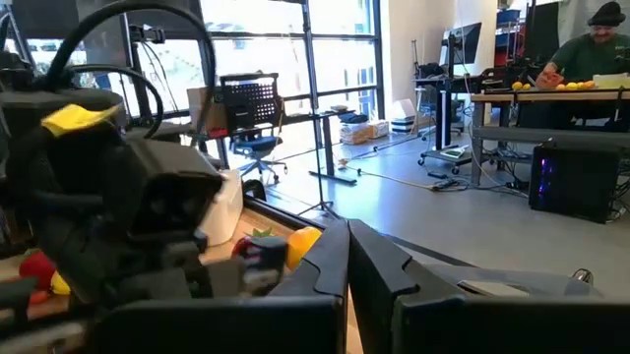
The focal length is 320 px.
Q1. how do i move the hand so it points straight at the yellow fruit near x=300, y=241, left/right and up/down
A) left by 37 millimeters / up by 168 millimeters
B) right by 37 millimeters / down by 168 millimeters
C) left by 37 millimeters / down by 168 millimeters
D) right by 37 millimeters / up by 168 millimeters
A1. C)

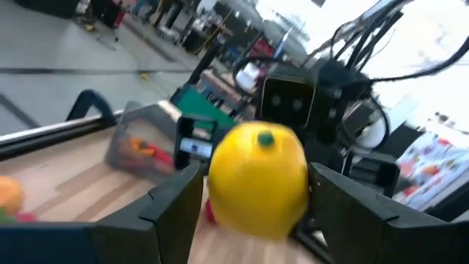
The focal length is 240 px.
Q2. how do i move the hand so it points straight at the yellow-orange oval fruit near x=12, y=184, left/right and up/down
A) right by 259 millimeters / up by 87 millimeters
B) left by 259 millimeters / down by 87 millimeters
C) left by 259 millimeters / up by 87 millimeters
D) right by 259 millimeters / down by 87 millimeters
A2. B)

